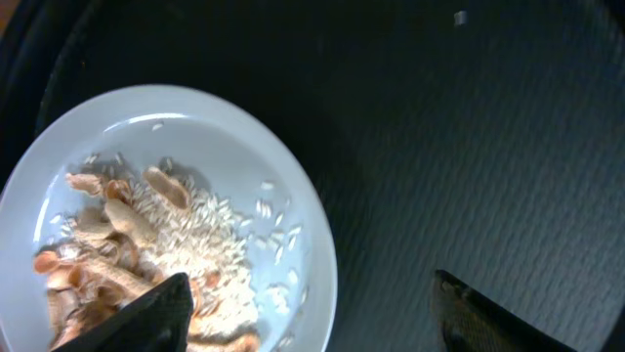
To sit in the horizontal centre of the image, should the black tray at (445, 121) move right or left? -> left
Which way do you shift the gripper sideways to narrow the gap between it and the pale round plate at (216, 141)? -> left
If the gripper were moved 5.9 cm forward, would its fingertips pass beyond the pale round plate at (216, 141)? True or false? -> false
